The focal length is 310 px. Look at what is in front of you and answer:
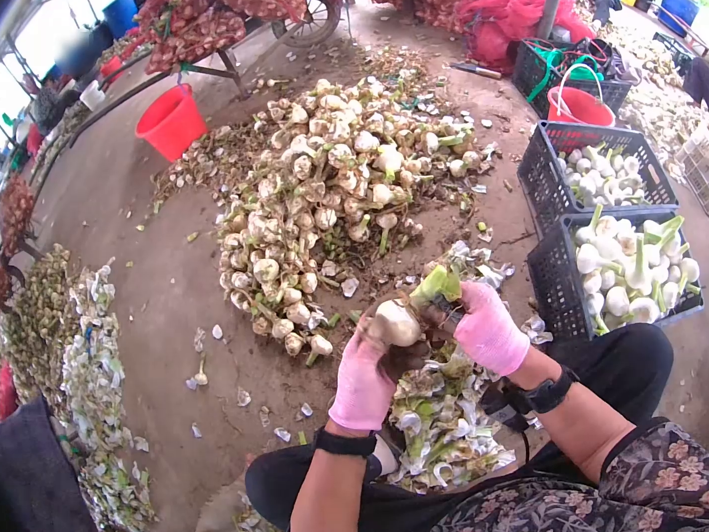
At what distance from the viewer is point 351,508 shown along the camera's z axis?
10.35 inches

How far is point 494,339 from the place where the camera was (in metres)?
0.260

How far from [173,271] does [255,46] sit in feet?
4.806

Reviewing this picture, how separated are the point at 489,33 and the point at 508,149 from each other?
0.684 m

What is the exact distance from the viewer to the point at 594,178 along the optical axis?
65.6cm

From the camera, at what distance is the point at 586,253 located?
469 millimetres

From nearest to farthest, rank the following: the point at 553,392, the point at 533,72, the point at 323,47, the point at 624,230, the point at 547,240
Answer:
the point at 553,392 → the point at 624,230 → the point at 547,240 → the point at 533,72 → the point at 323,47

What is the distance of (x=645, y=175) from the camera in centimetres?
61.4

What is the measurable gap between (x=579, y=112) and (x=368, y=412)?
1125 mm

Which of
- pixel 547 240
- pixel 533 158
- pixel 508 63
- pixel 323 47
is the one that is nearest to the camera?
pixel 547 240

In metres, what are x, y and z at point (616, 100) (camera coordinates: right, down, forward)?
(1.074, -0.715, 0.791)

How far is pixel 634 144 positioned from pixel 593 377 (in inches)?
32.57

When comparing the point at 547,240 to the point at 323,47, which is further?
the point at 323,47

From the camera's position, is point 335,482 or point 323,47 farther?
point 323,47

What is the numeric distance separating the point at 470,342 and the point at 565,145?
80.5 centimetres

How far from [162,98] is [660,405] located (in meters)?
2.168

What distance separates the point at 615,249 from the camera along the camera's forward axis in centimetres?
45.8

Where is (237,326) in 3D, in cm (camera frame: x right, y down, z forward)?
(-35.2, 17.6, 85.4)

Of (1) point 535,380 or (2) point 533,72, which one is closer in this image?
(1) point 535,380

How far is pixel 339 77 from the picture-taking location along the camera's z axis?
3.878ft

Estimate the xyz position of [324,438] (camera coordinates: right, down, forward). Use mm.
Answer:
(-38, 176, 280)

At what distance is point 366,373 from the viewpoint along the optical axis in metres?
0.281

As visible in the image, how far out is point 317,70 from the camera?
124.5cm
